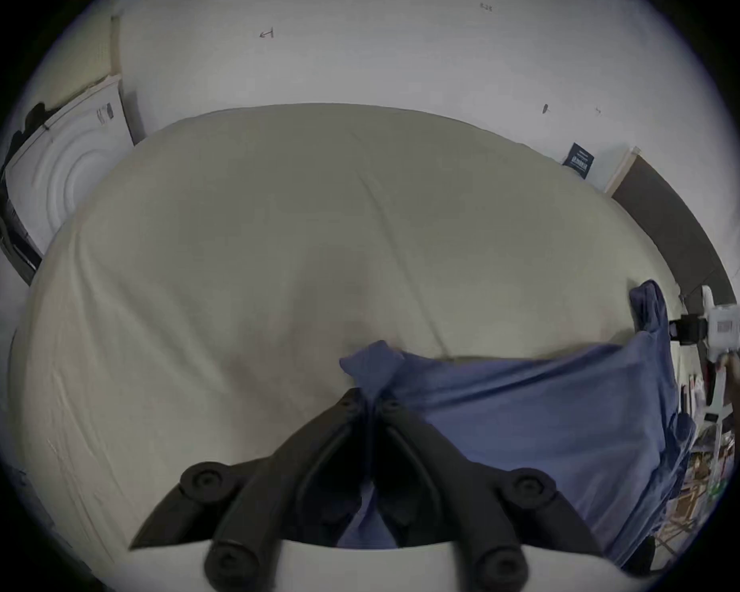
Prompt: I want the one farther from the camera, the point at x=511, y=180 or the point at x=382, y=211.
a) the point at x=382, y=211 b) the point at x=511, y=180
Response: b)

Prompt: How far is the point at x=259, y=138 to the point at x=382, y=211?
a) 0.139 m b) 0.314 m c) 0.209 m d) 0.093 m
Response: b)

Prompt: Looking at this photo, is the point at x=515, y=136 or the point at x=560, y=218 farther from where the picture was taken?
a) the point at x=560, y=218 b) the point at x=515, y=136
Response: b)

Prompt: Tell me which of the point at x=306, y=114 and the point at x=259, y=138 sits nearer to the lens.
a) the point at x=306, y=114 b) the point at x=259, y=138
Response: b)

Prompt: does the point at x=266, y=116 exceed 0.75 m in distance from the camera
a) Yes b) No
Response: b)

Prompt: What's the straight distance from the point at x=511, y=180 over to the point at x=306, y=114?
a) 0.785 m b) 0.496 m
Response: b)

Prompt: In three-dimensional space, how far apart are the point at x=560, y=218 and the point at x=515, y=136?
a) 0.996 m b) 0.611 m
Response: b)

